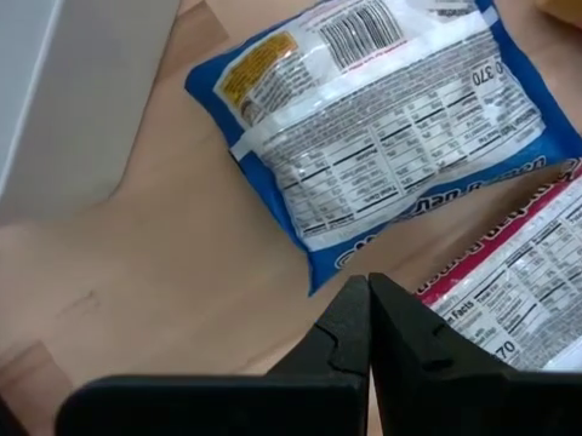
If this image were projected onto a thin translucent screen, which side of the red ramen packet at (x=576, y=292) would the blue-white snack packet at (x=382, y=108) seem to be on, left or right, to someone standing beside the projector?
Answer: left
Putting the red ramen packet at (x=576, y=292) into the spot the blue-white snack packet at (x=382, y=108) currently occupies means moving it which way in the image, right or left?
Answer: left
